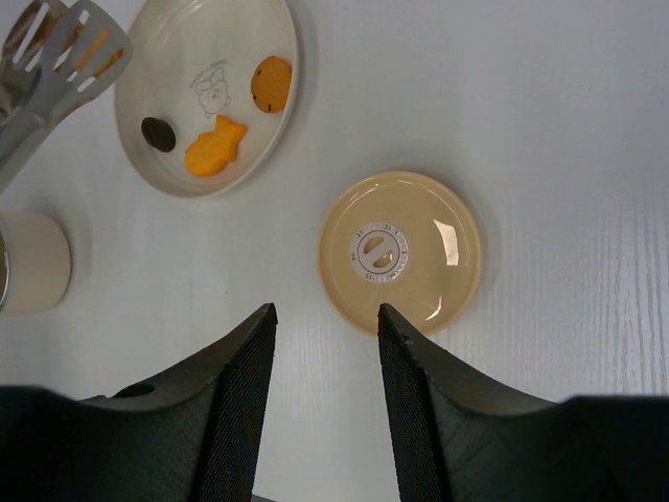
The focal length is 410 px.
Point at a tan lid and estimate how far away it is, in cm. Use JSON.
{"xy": [400, 246], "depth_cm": 27.9}
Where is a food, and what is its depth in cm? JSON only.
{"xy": [270, 84], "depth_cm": 32.2}
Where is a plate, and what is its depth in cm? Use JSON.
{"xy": [201, 49], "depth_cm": 36.2}
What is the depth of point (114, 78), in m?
0.275
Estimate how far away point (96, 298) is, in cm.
43.5
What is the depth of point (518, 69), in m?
0.255
